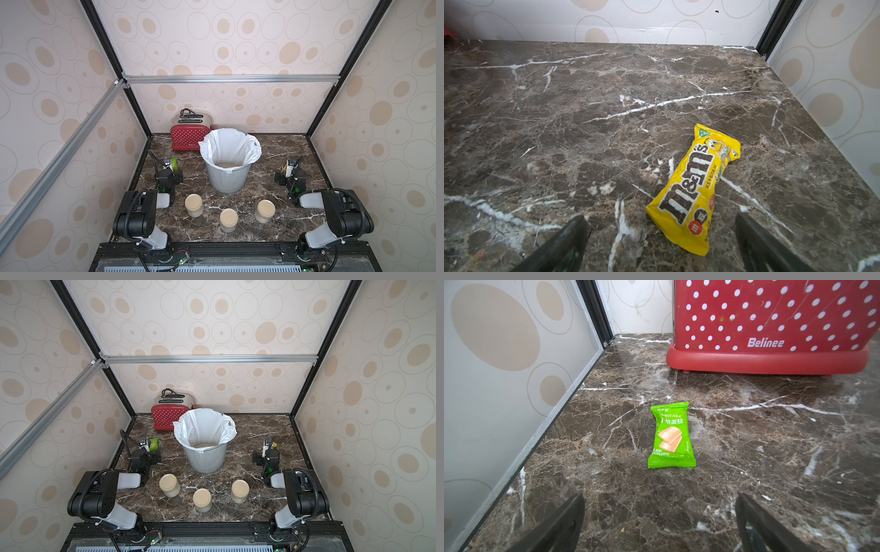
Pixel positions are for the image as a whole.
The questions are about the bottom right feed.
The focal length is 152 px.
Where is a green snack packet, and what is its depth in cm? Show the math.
Pixel: (671, 435)
Opposite edges: (670, 404), (671, 466)
Apparent span = sqrt((671 - 670)**2 + (466 - 404)**2) = 62 px
Real span ~ 7.8 cm
Depth = focal length * real span / apparent span = 152 * 7.8 / 62 = 19.1 cm
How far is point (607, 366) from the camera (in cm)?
31.5
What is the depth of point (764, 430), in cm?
19.0
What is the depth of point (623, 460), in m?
0.188
